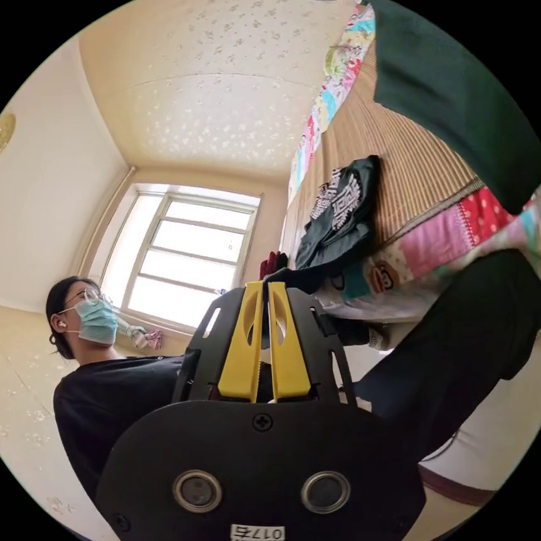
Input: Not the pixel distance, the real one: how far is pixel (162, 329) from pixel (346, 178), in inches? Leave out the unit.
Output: 79.3
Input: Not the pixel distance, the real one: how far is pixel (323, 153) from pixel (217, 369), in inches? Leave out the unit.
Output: 38.2
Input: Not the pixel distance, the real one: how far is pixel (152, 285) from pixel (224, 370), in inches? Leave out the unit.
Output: 89.9
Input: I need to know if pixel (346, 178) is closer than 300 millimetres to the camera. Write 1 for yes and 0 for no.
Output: 0
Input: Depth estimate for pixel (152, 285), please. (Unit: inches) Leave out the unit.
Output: 72.9
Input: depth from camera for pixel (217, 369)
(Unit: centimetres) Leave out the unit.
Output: 6.1
